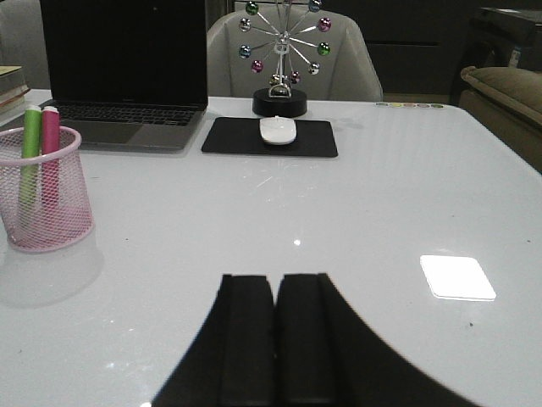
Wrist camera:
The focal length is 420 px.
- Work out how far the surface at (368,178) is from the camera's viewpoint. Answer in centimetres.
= 56.2
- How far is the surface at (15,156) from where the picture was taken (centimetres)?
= 41.9
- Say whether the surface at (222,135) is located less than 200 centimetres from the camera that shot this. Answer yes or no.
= yes
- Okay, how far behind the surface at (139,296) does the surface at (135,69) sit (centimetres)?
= 42.4
